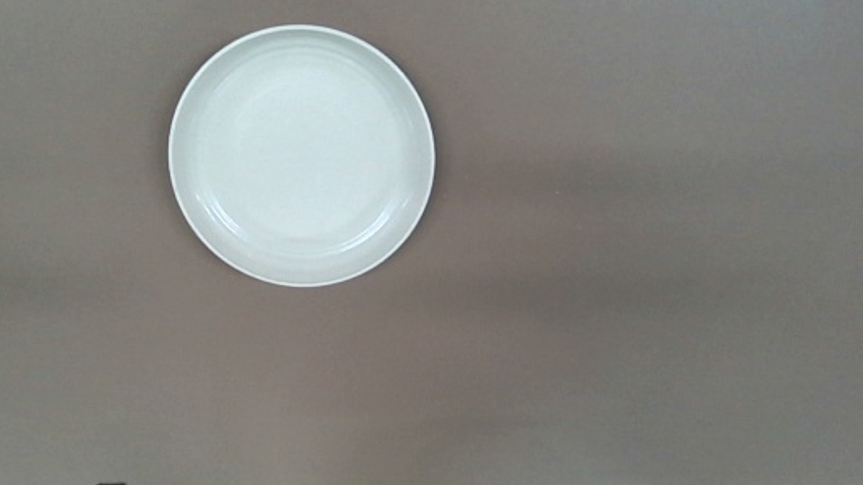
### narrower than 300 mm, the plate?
yes

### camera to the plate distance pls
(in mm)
489

